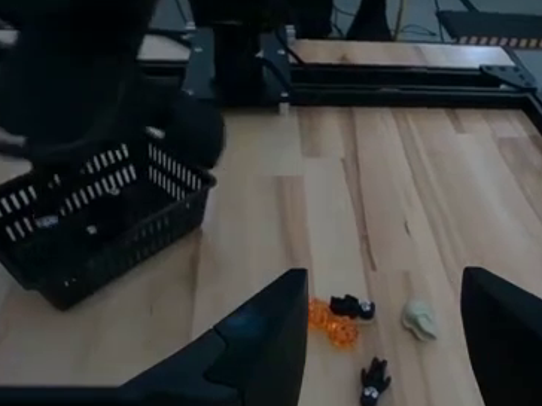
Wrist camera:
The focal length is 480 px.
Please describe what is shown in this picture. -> The picture shows a dimly lit wooden work surface with a black slotted basket on the left, several small orange, black and pale objects near the lower centre and right, and dark gripper jaws in the foreground.
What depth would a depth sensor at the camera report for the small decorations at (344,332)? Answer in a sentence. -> Relative to the camera, the small decorations at (344,332) sits at a depth of 35.6 cm.
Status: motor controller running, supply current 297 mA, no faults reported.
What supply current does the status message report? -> The reported supply current is 297 mA.
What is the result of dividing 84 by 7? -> The result of dividing 84 by 7 is 12.
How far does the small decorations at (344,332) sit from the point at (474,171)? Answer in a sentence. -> The straight-line distance between the point at (474,171) and the small decorations at (344,332) is 25.6 cm.
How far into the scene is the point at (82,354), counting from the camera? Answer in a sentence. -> The camera sees the point at (82,354) at a depth of 35.3 cm.
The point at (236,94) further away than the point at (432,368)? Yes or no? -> Yes
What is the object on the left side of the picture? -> It is a black plastic basket with slotted sides.
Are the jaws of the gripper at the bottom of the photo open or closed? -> The jaws of the gripper are open.
